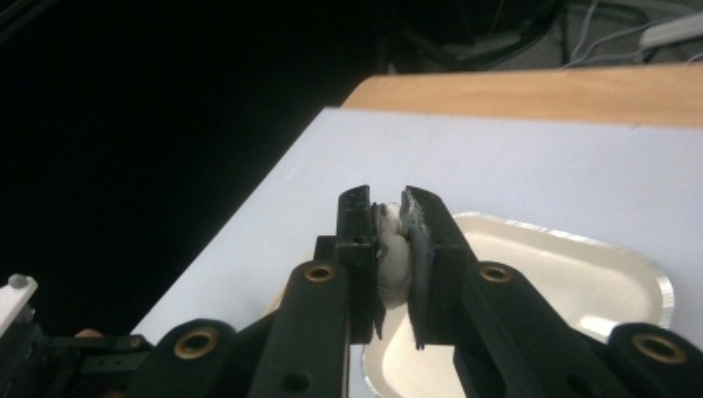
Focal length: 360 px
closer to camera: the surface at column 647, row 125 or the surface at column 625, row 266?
The surface at column 625, row 266
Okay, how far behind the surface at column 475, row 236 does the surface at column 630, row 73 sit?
2.0 inches
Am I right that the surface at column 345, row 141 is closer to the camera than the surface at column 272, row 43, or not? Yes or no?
Yes
